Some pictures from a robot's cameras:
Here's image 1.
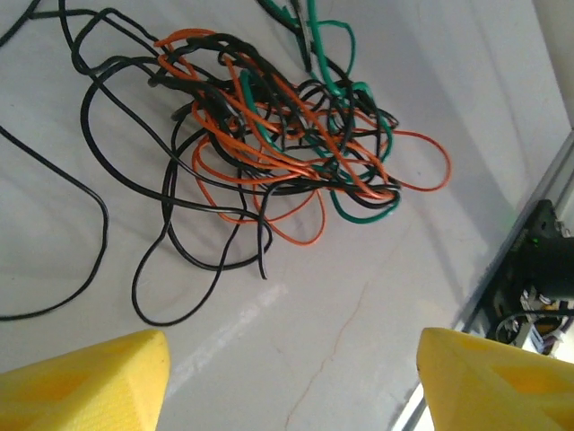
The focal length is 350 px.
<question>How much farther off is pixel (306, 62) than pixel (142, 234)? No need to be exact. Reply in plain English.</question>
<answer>Subtracting the depth of pixel (142, 234) from that of pixel (306, 62) gives 7 centimeters.</answer>
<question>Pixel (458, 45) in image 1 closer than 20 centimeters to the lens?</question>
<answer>No</answer>
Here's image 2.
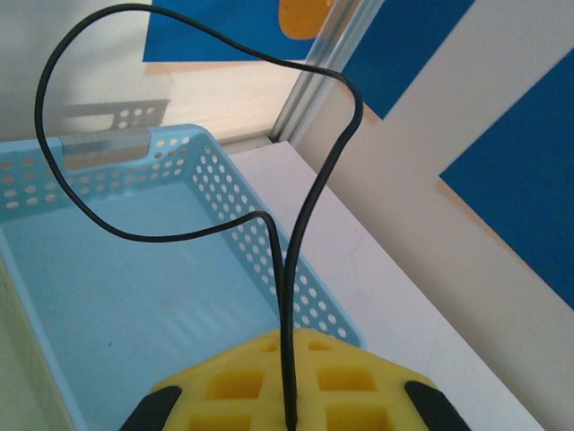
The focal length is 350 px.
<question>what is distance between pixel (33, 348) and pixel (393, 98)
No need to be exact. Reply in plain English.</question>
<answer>As the crow flies, pixel (33, 348) to pixel (393, 98) is 47 centimeters.</answer>
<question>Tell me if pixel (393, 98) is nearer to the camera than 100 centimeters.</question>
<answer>Yes</answer>
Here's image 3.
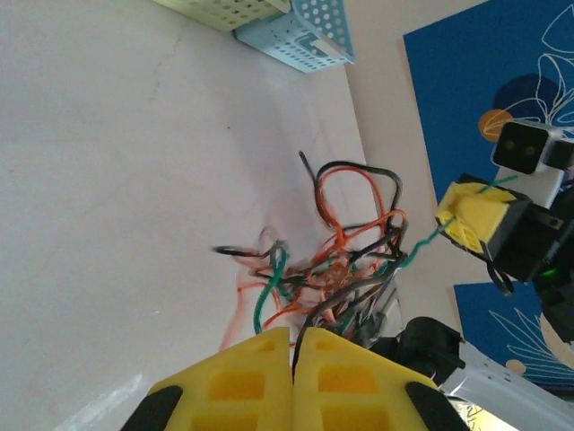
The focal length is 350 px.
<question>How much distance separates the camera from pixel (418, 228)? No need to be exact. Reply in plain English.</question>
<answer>The distance between the camera and pixel (418, 228) comes out to 78 centimeters.</answer>
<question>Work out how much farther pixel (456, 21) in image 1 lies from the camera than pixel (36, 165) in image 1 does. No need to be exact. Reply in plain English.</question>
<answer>Relative to pixel (36, 165) in image 1, pixel (456, 21) in image 1 is further back by 21 centimeters.</answer>
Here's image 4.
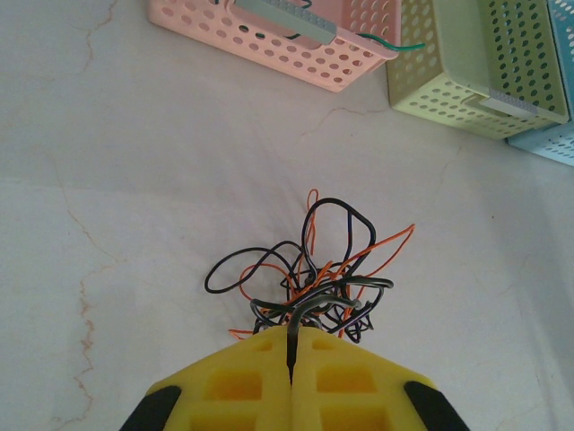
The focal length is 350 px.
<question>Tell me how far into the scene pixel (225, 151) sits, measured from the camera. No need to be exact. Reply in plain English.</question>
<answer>Pixel (225, 151) appears at a camera distance of 30 centimeters.</answer>
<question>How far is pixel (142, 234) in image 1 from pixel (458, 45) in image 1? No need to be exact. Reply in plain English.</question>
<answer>The real-world distance between pixel (142, 234) in image 1 and pixel (458, 45) in image 1 is approximately 34 centimeters.</answer>
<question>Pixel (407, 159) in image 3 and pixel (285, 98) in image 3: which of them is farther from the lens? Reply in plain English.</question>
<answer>From the camera's viewpoint, the farther of pixel (407, 159) in image 3 and pixel (285, 98) in image 3 is pixel (407, 159) in image 3.</answer>
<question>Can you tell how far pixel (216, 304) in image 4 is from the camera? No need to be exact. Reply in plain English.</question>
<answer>Relative to the camera, pixel (216, 304) in image 4 sits at a depth of 27 centimeters.</answer>
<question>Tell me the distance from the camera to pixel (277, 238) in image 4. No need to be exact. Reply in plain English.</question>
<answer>From the lens, pixel (277, 238) in image 4 is about 30 centimeters away.</answer>
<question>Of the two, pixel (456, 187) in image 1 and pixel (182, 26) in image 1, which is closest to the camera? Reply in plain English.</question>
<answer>Weighing pixel (456, 187) in image 1 against pixel (182, 26) in image 1 for camera distance, the nearer is pixel (182, 26) in image 1.</answer>
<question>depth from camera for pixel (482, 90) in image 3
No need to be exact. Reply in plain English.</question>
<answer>The depth of pixel (482, 90) in image 3 is 68 centimeters.</answer>
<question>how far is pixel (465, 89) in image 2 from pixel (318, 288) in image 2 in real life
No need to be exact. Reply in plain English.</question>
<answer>The straight-line distance between pixel (318, 288) in image 2 and pixel (465, 89) in image 2 is 30 centimeters.</answer>
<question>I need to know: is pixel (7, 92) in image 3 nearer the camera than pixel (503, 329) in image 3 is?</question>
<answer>Yes</answer>
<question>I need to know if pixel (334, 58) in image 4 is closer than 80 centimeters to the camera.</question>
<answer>Yes</answer>
